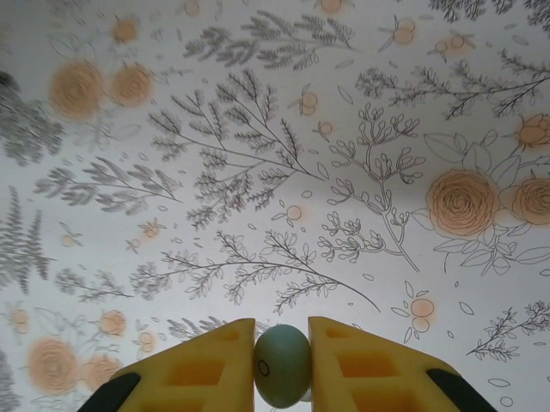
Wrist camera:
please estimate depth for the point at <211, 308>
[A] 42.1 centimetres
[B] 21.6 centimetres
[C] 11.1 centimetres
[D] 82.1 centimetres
[B] 21.6 centimetres
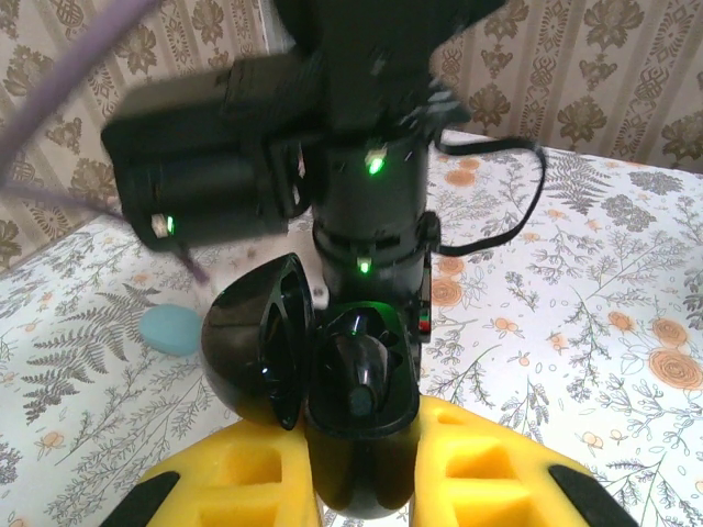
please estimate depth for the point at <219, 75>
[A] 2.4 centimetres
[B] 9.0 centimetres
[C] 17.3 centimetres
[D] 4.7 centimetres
[C] 17.3 centimetres
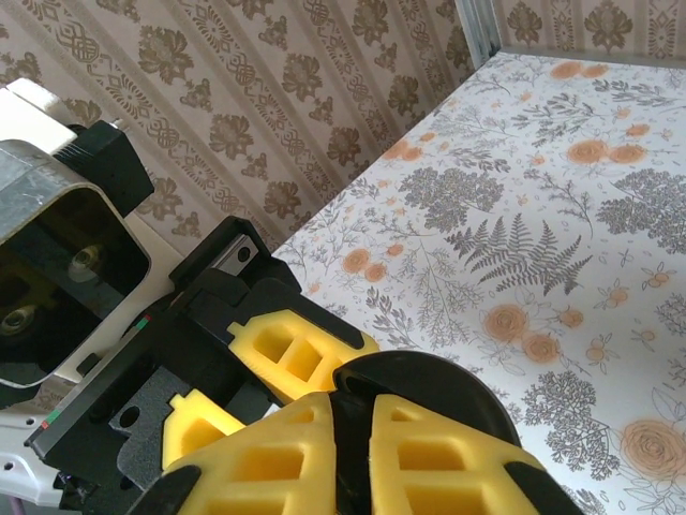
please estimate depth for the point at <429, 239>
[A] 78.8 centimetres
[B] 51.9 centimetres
[B] 51.9 centimetres
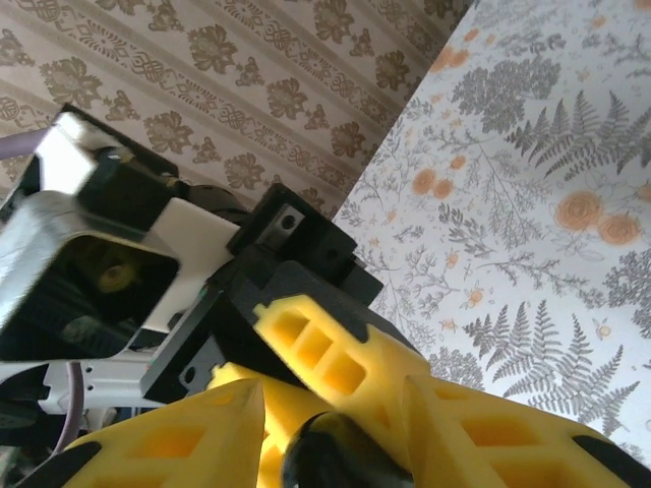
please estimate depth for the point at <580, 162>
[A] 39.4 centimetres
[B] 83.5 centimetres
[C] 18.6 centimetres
[A] 39.4 centimetres
